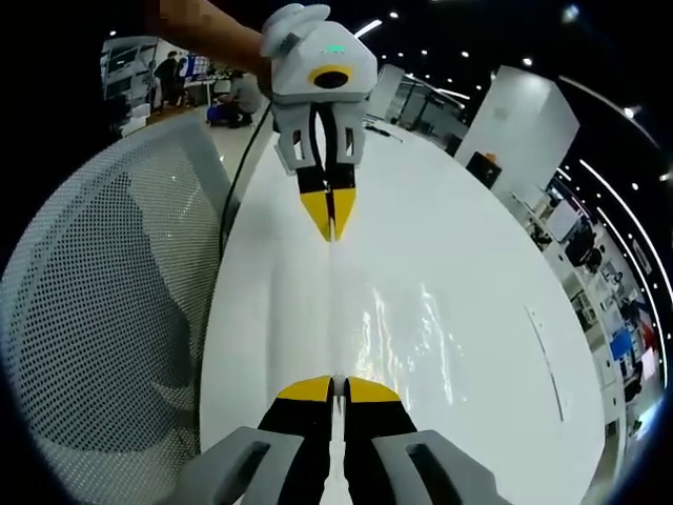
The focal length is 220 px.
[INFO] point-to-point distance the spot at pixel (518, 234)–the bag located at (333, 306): 99 centimetres.
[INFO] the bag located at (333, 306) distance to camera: 24 centimetres.
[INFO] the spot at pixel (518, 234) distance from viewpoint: 75 centimetres.
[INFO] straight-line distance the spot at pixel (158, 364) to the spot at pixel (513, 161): 299 centimetres.
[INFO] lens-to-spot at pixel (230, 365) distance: 17 centimetres.
